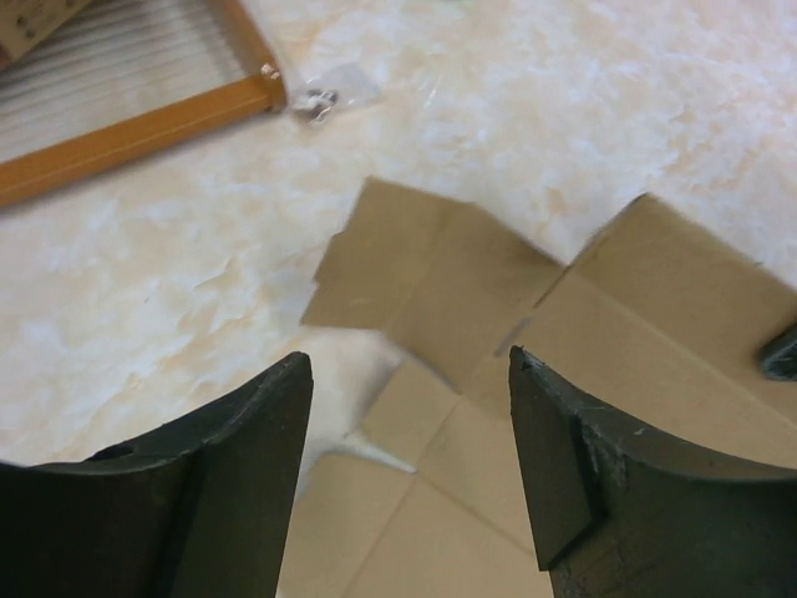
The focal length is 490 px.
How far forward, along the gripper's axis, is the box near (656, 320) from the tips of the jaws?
4.4 cm
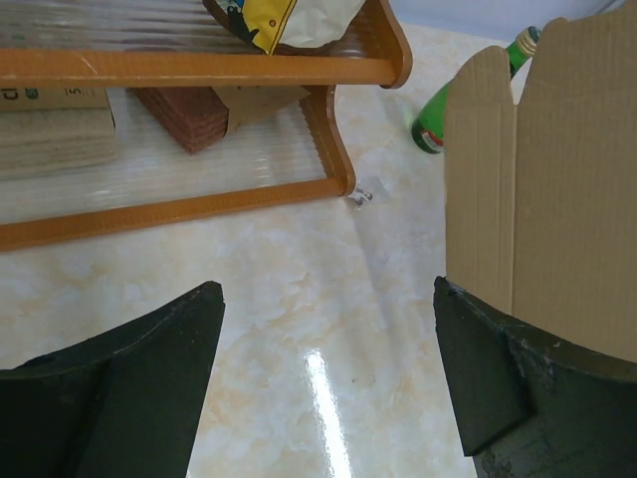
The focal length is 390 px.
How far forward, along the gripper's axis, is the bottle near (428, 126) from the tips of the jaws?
36.0 cm
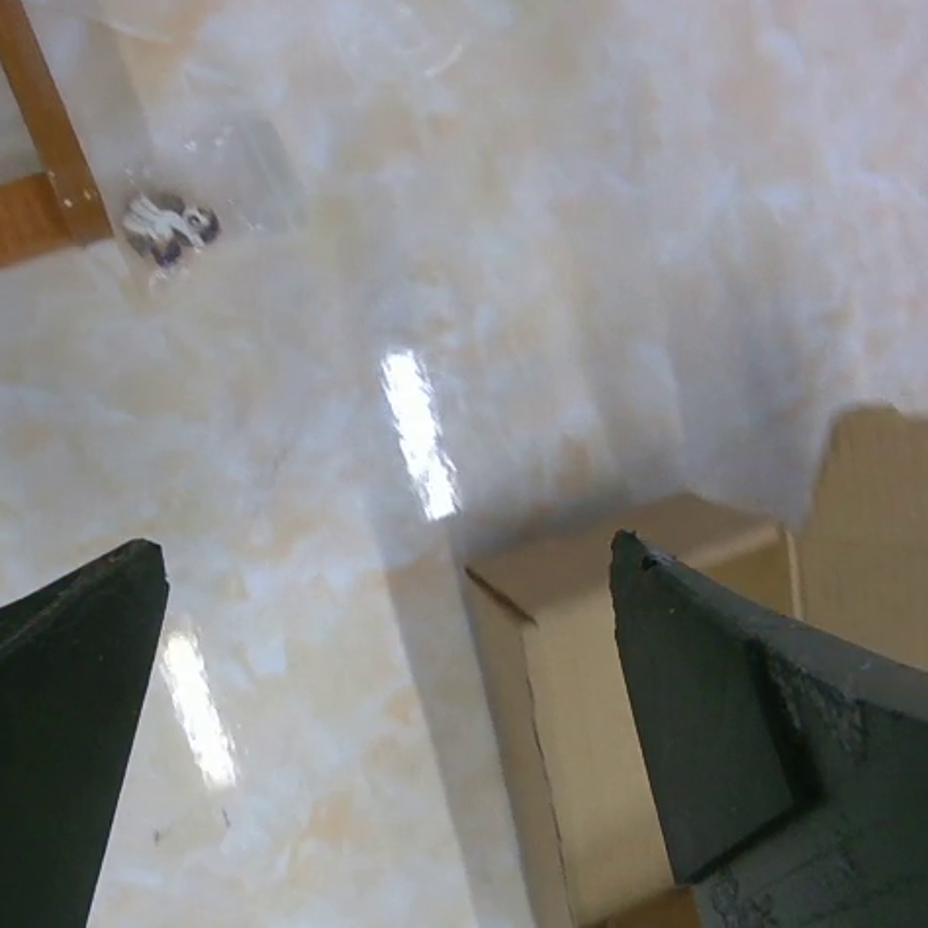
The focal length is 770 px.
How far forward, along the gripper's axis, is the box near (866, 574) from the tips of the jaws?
4.1 cm
